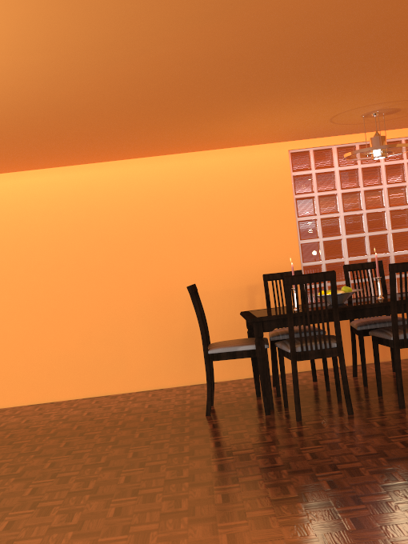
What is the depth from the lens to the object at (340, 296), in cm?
443.3
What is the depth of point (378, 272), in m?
4.42
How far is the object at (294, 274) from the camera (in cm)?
433.7
